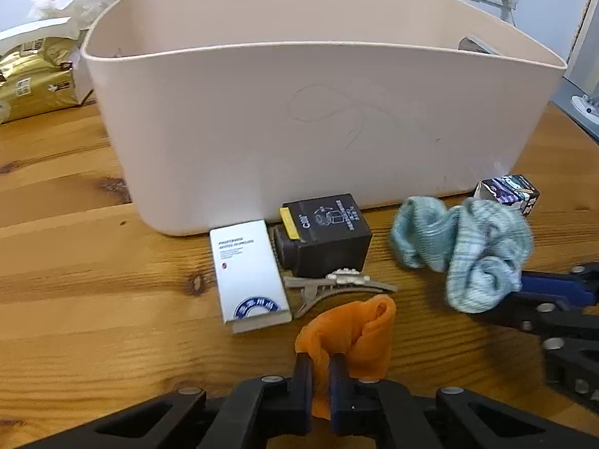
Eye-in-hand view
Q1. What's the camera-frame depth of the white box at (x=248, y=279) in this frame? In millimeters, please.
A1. Estimated at 184 mm.

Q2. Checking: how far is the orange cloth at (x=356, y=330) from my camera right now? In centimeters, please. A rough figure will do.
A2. I'd say 15 cm.

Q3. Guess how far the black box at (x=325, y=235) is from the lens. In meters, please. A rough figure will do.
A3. Maybe 0.19 m.

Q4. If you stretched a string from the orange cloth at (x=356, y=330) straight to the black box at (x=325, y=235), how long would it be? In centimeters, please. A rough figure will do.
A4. It's about 5 cm.

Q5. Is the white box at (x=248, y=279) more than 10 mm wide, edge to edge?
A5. Yes.

